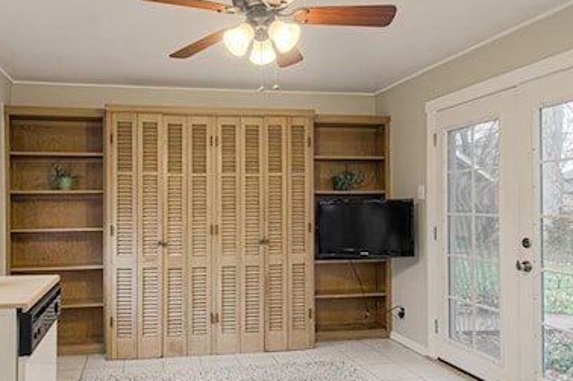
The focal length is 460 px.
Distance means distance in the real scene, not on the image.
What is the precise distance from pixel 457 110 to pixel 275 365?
2.54 m

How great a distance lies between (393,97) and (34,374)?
13.3 ft

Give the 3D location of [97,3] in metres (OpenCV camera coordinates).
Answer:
(-1.09, -1.07, 2.62)

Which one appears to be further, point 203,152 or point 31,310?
point 203,152

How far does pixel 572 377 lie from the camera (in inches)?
117

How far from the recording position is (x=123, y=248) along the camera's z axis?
3.93m

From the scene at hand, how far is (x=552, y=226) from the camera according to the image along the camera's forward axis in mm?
3112

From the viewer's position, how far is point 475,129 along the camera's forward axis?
378cm

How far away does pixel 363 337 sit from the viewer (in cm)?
480

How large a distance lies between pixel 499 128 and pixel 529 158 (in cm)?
35

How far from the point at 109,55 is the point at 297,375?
2.88m

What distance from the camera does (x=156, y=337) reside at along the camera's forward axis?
3.97 m

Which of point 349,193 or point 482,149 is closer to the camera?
point 482,149

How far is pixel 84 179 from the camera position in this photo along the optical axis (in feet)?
14.1

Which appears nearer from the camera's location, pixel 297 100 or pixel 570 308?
pixel 570 308

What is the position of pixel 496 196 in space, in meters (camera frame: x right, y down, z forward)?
(1.46, 0.05, 3.54)

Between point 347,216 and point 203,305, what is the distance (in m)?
1.58

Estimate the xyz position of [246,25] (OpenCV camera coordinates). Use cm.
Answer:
(-19, -75, 214)

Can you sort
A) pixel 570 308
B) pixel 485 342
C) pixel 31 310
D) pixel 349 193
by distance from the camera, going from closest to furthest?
1. pixel 31 310
2. pixel 570 308
3. pixel 485 342
4. pixel 349 193

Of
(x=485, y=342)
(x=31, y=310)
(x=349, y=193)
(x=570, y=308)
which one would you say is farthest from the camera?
(x=349, y=193)

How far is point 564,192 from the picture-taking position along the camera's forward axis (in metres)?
3.03

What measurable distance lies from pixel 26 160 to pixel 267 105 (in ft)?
7.91

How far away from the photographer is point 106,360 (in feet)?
12.6
